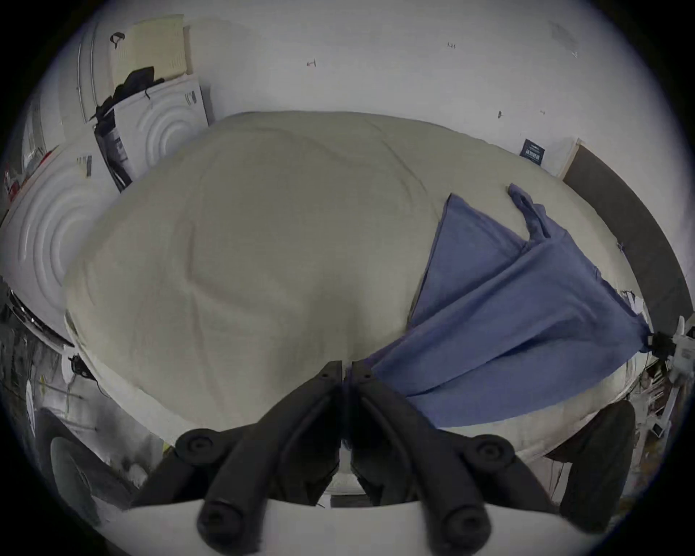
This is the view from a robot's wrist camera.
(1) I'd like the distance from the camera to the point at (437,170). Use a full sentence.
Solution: The z-distance from the camera to the point at (437,170) is 0.374 m.
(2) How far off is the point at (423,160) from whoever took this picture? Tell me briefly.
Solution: The point at (423,160) sits 0.396 m from the camera.
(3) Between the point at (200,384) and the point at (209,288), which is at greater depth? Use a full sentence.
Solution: Measured from the camera, the farther of the point at (200,384) and the point at (209,288) is the point at (209,288).
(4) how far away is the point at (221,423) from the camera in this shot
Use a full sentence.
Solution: The z-distance from the camera to the point at (221,423) is 0.122 m.
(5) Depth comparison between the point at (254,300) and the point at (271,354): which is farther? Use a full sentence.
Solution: From the camera's viewpoint, the farther of the point at (254,300) and the point at (271,354) is the point at (254,300).
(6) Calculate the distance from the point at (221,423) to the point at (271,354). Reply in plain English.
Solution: Straight-line distance, the point at (221,423) to the point at (271,354): 0.079 m.
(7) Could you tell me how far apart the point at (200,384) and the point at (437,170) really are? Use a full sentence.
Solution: A straight line from the point at (200,384) to the point at (437,170) would be 0.519 m long.
